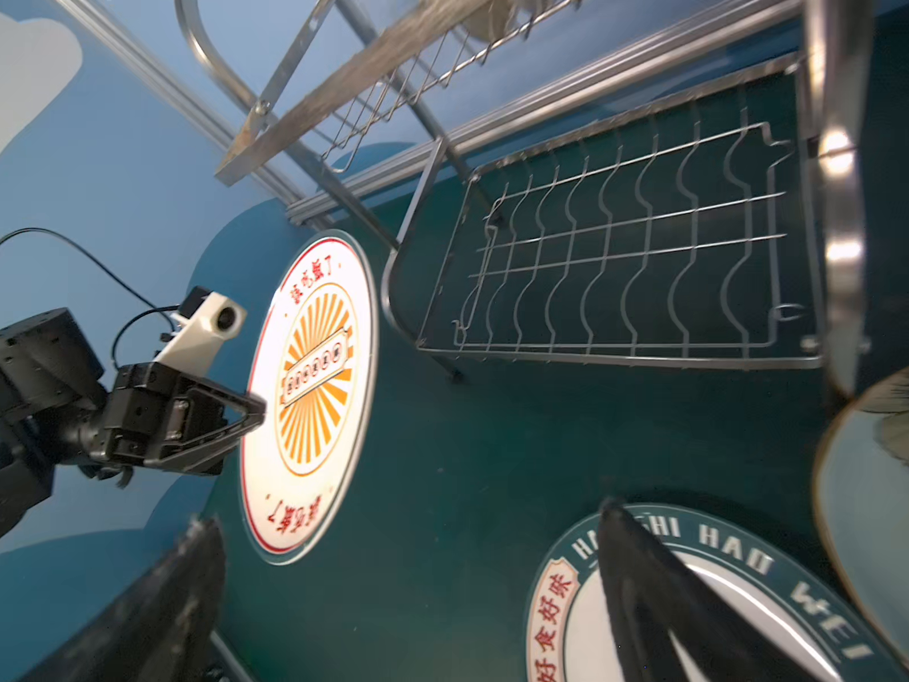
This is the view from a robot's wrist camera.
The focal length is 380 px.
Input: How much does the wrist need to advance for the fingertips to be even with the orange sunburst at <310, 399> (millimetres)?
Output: 132 mm along the approach axis.
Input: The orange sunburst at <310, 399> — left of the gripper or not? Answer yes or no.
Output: Yes
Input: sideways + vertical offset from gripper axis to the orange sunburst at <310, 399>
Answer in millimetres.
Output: It's 56 mm to the left and 58 mm down.
